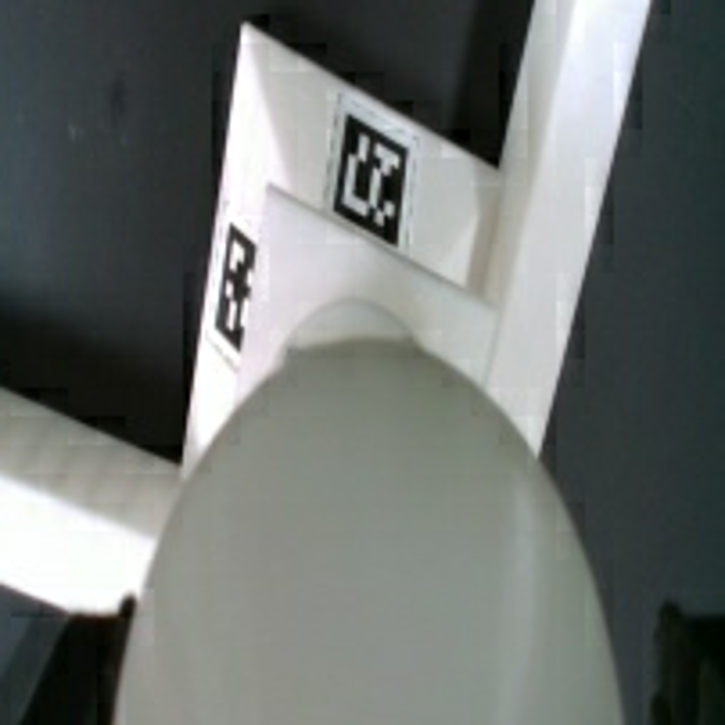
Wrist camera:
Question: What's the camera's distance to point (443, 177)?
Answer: Point (443, 177) sits about 17.2 cm away.

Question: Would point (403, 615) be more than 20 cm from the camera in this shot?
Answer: no

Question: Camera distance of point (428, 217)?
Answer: Roughly 17.0 cm from the viewpoint.

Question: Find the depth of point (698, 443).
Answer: It's roughly 21.4 cm from the lens.

